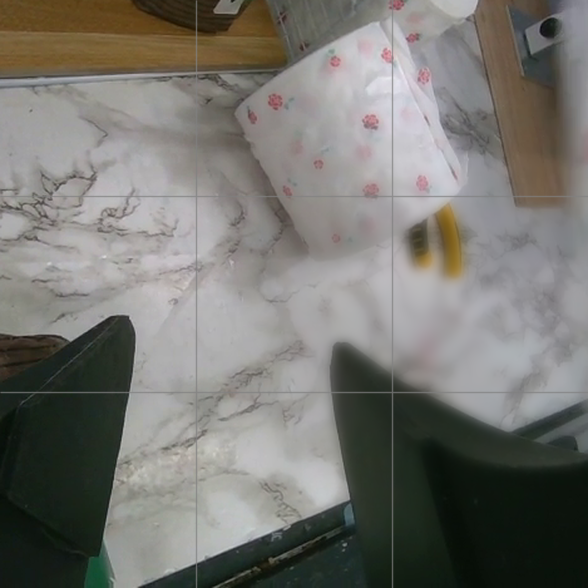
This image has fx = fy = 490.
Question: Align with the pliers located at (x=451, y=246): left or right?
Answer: Right.

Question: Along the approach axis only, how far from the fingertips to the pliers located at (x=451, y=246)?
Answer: 0.252 m.

